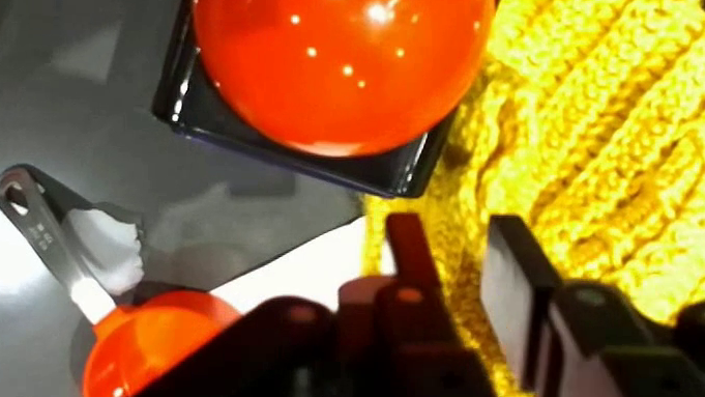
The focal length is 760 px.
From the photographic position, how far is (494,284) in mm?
175

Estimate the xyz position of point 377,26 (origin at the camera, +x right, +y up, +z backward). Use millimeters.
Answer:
(6, 45, -198)

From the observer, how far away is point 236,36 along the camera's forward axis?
0.21 metres

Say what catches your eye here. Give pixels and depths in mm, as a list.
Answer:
- shiny orange-red dome [346, 0]: 195 mm

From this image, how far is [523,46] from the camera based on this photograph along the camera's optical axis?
293 millimetres

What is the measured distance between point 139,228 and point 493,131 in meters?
0.17

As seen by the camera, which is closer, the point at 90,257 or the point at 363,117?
the point at 363,117

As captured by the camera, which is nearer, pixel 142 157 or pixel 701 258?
pixel 701 258

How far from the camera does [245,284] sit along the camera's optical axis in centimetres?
35.1

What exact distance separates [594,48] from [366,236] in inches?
4.60

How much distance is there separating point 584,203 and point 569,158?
0.02 meters

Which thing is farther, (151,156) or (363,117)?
(151,156)

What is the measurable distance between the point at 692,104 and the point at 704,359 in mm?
187

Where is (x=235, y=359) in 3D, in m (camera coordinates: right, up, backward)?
(-0.017, -0.023, -0.108)

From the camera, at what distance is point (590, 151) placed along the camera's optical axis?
0.923ft

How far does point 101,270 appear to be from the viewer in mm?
339

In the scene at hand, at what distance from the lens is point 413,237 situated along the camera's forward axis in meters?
0.15

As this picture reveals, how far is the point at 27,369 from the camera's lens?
35.9 cm
